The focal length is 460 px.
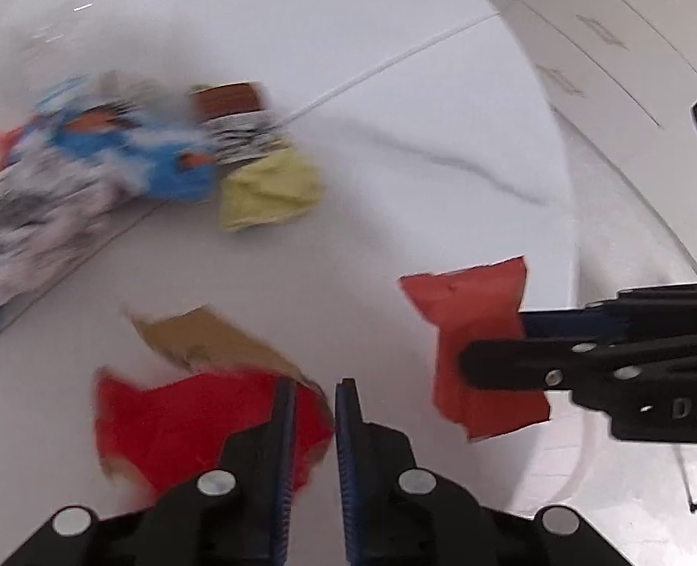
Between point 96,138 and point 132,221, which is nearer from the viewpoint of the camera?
point 96,138

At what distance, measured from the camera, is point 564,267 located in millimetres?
304

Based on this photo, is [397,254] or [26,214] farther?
[397,254]

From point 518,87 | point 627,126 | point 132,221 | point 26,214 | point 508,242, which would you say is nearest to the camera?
point 26,214

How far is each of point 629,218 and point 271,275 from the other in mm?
1944

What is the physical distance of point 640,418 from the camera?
9.6 cm

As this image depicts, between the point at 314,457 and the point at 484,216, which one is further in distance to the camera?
the point at 484,216

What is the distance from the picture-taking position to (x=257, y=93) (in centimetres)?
25.1

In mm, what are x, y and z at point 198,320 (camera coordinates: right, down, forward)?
(-63, 16, 188)

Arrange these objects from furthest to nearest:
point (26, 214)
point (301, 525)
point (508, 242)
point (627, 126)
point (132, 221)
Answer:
point (627, 126) → point (508, 242) → point (132, 221) → point (301, 525) → point (26, 214)

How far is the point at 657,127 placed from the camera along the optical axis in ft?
5.034

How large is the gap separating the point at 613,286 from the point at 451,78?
56.36 inches

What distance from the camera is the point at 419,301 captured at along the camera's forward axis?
17.3cm

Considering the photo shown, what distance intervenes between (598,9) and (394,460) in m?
1.961

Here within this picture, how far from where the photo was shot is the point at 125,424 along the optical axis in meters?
0.163

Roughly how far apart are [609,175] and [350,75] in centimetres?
190.1

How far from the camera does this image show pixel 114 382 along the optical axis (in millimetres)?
173

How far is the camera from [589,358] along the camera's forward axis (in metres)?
0.126

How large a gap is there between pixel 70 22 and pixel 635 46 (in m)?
1.916

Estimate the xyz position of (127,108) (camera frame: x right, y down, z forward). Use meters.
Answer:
(-0.111, -0.090, 0.204)

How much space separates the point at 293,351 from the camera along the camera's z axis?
0.216 m

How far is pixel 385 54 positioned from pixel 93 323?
0.296m

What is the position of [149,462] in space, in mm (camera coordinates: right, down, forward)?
(-76, 69, 157)
